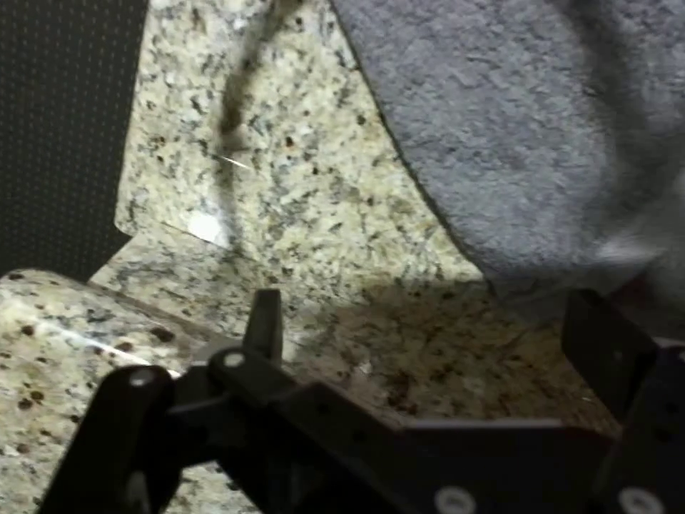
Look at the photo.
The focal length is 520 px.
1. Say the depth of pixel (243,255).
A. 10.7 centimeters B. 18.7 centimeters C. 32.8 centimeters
C.
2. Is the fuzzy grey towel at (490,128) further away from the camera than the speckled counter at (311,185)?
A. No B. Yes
A.
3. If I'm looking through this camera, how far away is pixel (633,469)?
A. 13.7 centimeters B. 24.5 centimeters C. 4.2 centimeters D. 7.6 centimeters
D.
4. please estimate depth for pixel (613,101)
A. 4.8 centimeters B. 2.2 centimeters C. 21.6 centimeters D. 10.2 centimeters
C.
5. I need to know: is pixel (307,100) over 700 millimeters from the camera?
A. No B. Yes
A.
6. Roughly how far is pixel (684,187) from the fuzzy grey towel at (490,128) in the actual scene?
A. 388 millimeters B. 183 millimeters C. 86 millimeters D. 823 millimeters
C.
